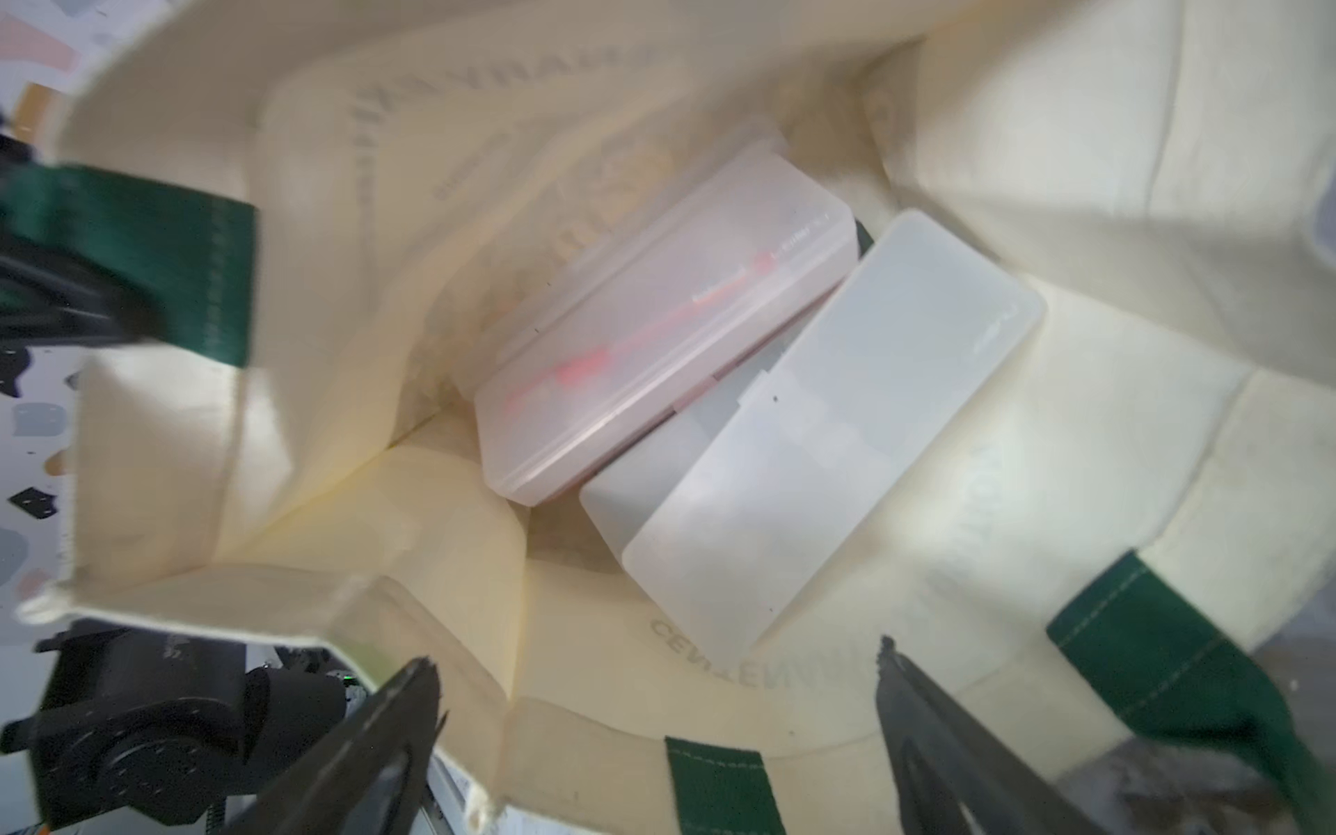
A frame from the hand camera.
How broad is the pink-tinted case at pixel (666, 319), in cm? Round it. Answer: 9 centimeters
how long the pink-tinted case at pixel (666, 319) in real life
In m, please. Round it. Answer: 0.19 meters
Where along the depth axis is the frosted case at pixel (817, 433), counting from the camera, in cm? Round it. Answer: 20 centimeters
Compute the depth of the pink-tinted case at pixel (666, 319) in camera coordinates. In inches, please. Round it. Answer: 9 inches
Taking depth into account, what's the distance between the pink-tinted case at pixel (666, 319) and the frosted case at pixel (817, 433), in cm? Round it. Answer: 8 centimeters
